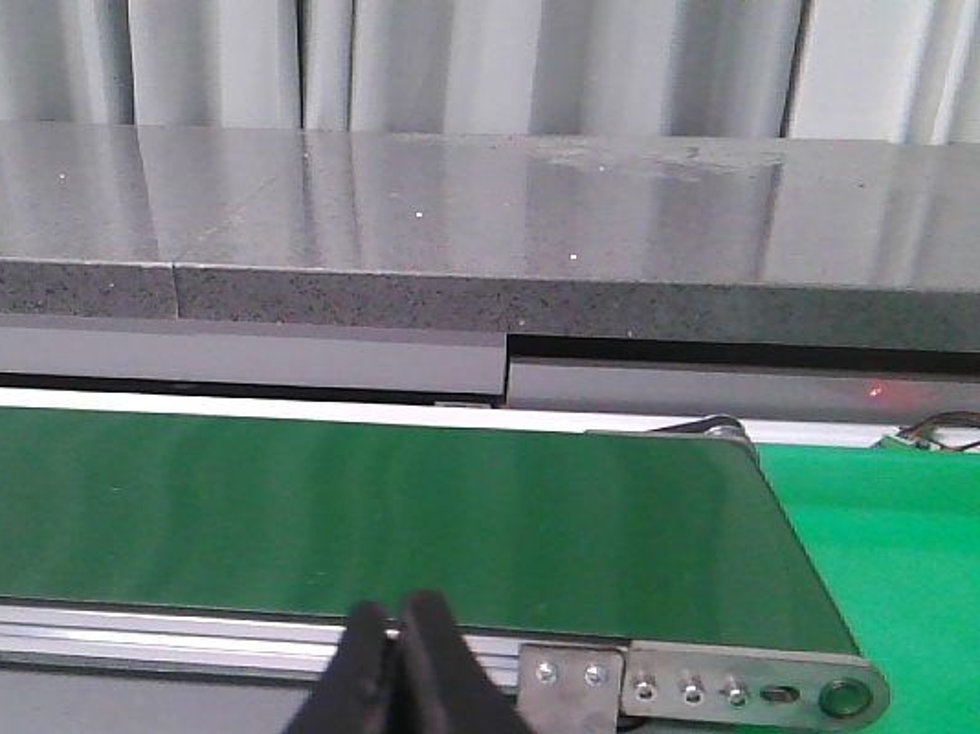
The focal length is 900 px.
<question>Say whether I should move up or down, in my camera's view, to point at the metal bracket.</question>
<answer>Go down.</answer>
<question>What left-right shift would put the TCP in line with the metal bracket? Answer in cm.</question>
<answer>I'd say 5.7 centimeters right.</answer>
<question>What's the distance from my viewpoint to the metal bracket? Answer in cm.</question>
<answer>Approximately 30.3 centimeters.</answer>
